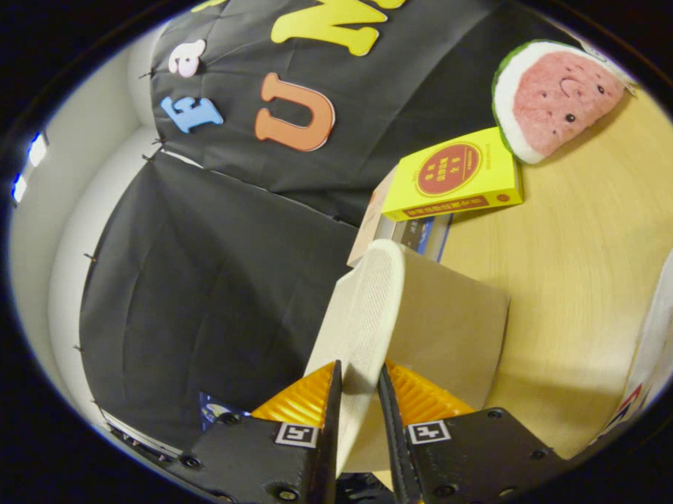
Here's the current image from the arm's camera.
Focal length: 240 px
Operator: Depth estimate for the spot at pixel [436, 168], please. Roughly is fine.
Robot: Around 15 inches
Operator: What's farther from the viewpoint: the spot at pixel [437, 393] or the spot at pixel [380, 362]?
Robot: The spot at pixel [380, 362]
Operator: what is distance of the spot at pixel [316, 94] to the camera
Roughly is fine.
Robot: Around 21 inches
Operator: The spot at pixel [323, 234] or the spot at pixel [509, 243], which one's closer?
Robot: The spot at pixel [509, 243]
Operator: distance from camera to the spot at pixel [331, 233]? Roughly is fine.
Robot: Around 42 inches
